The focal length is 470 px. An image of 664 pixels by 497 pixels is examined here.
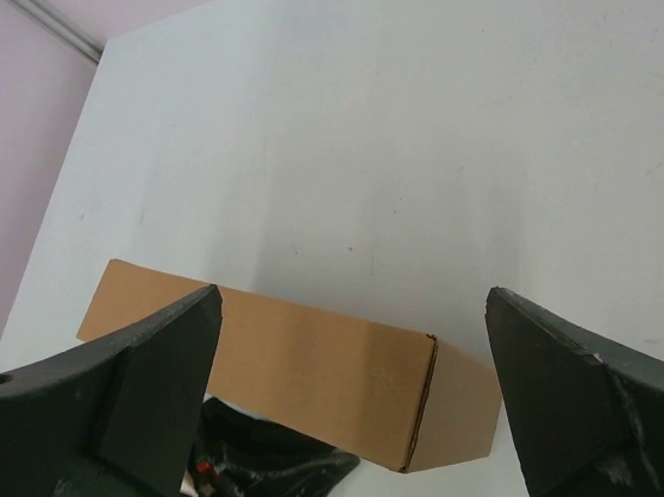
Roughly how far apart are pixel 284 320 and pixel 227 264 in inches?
11.87

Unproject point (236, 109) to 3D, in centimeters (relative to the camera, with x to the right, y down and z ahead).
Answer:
(-12.9, -18.8, 63.5)

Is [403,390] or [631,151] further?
[631,151]

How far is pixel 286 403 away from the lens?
0.241 m

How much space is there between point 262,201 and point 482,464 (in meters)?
0.359

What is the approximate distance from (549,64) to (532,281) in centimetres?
21.4

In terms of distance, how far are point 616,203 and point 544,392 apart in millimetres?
321

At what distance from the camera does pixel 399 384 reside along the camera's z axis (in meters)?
0.215

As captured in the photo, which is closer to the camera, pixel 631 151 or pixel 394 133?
pixel 631 151

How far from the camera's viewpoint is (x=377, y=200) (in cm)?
47.3

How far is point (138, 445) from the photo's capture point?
9.7 cm

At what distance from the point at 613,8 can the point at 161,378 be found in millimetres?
498

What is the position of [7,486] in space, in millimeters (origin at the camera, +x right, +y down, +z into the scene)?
(-44, 32, 65)

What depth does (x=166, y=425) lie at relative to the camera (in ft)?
0.362

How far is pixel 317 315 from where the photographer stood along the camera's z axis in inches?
9.85

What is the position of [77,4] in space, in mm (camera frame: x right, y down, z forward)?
(-445, -429, 829)

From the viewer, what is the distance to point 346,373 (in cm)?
23.0

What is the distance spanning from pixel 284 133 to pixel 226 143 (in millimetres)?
95

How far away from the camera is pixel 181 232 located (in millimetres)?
604

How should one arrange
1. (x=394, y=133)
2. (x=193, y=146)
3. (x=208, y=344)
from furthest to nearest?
(x=193, y=146), (x=394, y=133), (x=208, y=344)

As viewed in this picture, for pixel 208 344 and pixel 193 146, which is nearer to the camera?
pixel 208 344

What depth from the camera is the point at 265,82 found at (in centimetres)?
62.5

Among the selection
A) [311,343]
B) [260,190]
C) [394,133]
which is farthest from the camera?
[260,190]
